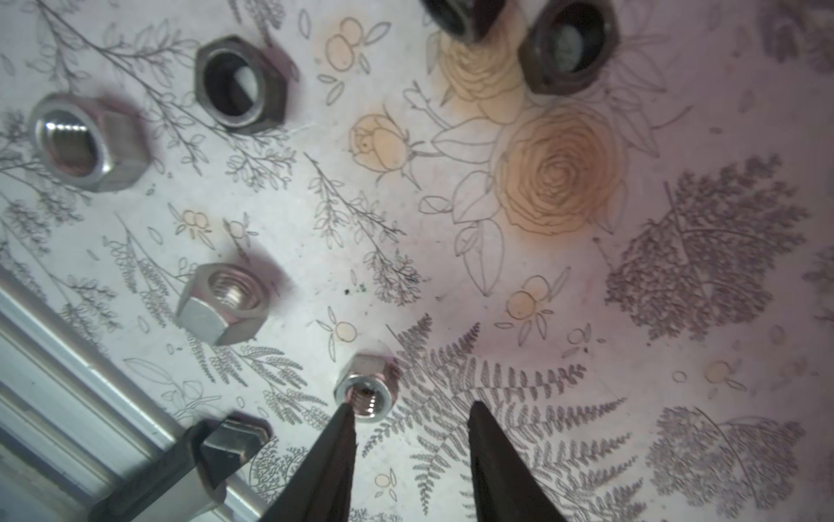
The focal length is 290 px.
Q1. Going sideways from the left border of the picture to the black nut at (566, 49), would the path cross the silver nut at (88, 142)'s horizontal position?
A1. yes

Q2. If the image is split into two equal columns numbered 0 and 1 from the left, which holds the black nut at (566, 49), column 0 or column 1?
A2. column 1

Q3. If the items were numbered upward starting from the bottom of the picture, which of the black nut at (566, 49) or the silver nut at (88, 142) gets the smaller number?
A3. the silver nut

